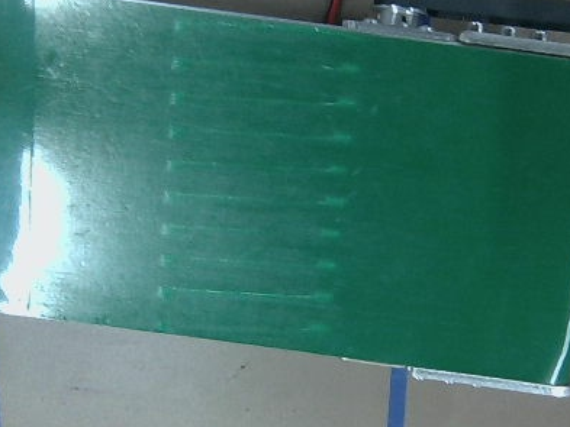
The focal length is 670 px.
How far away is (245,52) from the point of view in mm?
309

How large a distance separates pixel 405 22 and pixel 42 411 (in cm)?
31.2

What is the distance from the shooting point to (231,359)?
404 mm

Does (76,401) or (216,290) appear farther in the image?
(76,401)

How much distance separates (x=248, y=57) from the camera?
1.014 ft

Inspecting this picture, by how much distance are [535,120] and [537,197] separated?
0.115 ft

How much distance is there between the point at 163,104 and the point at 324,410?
0.680ft

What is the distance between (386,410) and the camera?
0.40 m

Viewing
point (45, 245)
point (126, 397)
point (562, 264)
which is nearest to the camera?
point (562, 264)

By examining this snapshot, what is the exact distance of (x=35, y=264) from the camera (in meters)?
0.33

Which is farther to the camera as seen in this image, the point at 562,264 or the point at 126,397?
the point at 126,397

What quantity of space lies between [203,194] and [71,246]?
68 millimetres

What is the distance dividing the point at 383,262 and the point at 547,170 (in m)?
0.09

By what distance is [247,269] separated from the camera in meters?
0.32

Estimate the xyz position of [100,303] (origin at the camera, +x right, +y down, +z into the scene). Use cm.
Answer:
(-8.8, 4.4, 32.9)

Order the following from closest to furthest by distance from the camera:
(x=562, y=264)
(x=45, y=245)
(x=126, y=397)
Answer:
(x=562, y=264) < (x=45, y=245) < (x=126, y=397)

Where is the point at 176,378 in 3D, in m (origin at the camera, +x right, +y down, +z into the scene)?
(-0.066, 0.100, 0.409)

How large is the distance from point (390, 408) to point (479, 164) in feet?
0.57

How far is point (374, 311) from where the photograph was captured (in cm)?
31.8

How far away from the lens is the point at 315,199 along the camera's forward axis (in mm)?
314

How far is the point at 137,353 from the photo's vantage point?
409 millimetres

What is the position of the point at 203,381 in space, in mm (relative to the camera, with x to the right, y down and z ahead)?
(-49, 102, 408)

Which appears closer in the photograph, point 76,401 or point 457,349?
point 457,349
